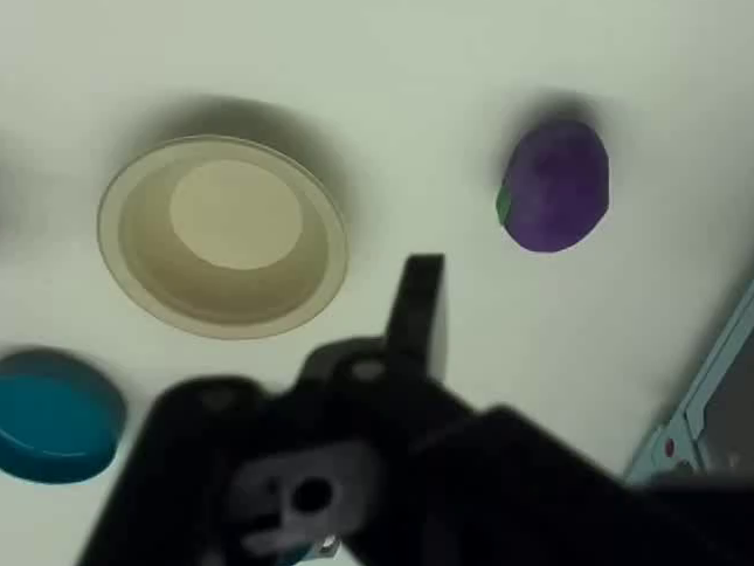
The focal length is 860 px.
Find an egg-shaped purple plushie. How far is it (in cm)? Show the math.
Pixel: (555, 184)
Endpoints: (552, 119), (552, 252)
Size in pixels = 252 - 119 = 133 px
Actual size ≈ 8.2 cm
Distance from the camera = focal length × actual size / size in pixels = 860 × 8.2 / 133 = 53.0 cm
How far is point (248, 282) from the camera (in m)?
0.598
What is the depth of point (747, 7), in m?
0.520
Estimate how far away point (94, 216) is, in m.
0.577
